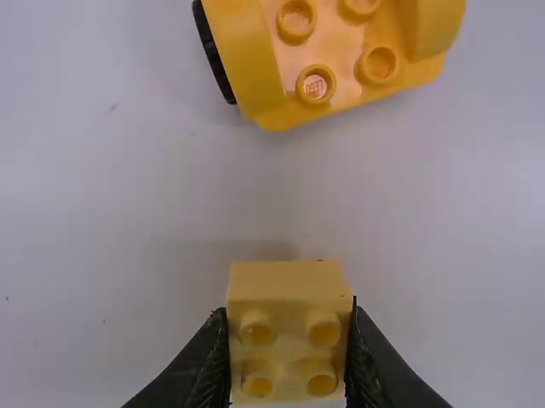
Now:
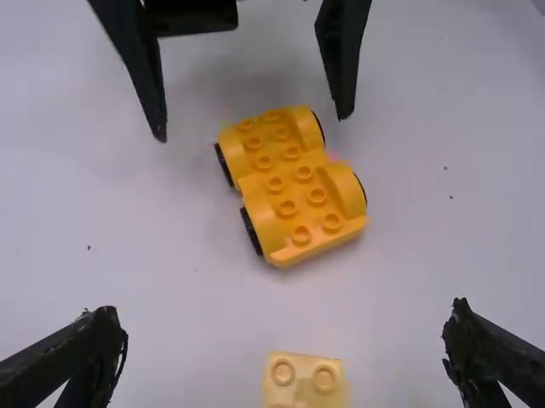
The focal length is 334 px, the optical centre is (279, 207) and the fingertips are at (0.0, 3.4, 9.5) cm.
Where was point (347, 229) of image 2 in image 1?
[404, 83]
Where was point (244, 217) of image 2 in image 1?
[200, 23]
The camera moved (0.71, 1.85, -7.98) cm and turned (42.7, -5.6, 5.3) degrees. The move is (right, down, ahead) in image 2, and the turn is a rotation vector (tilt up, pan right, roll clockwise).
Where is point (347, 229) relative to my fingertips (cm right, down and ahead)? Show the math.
Same point in image 1: (404, 83)
Lens distortion: small
Corrected for the turn = (404, 83) rotated by (-42.7, 5.6, -5.3) degrees = (444, 330)
Disparity in y = 330 − 229 = 101 px
Pixels from centre = 330 − 207 = 123 px
Depth = (focal length × move down − pixels from centre × move ahead) / disparity = (334 × 1.85 − 123 × (-7.98)) / 101 = (617.9 − (-981.54)) / 101 = 1599.44 / 101 = 15.8 cm
Right of the camera = (x − centre x) × depth / focal length = (347 − 279) × 15.8 / 334 = 3.2 cm
Down from the camera = (y − centre y) × depth / focal length = (229 − 207) × 15.8 / 334 = 1.0 cm
Offset = (right, down, depth) − fingertips = (3.2, 1.0, 15.8) − (0.0, 3.4, 9.5) = (3.2, -2.4, 6.3) cm
Is that point where the fingertips would close? no
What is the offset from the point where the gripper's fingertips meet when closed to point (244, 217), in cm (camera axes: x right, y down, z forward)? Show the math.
Same point in image 1: (200, 23)
Lens distortion: small
Corrected for the turn = (200, 23) rotated by (-42.7, 5.6, -5.3) degrees = (237, 296)
Disparity in y = 296 − 217 = 79 px
Pixels from centre = 296 − 207 = 89 px
Depth = (focal length × move down − pixels from centre × move ahead) / disparity = (334 × 1.85 − 89 × (-7.98)) / 79 = (617.9 − (-710.22)) / 79 = 1328.12 / 79 = 16.8 cm
Right of the camera = (x − centre x) × depth / focal length = (244 − 279) × 16.8 / 334 = -1.8 cm
Down from the camera = (y − centre y) × depth / focal length = (217 − 207) × 16.8 / 334 = 0.5 cm
Offset = (right, down, depth) − fingertips = (-1.8, 0.5, 16.8) − (0.0, 3.4, 9.5) = (-1.8, -2.9, 7.3) cm
Is that point where the fingertips would close? no
